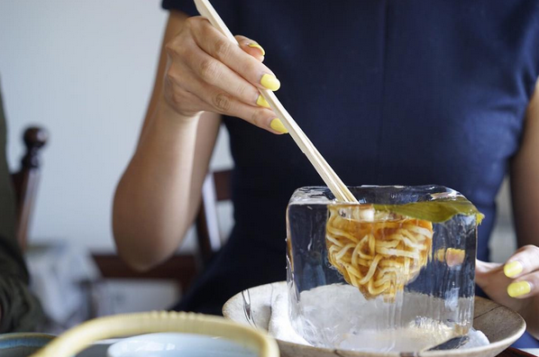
the ice block bowl at (380,267) width across = 15.0 centimetres.
